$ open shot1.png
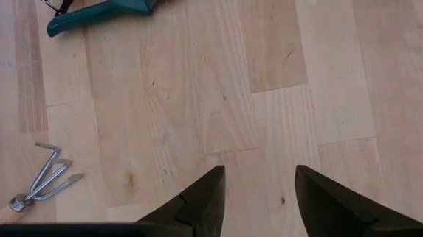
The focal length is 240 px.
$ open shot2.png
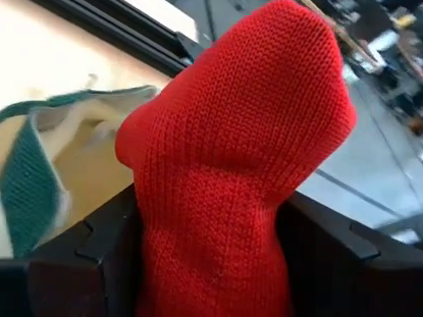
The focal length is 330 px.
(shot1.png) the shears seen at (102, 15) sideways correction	left by 5 inches
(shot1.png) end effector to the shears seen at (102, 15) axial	5 inches
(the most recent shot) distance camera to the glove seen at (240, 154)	3 inches
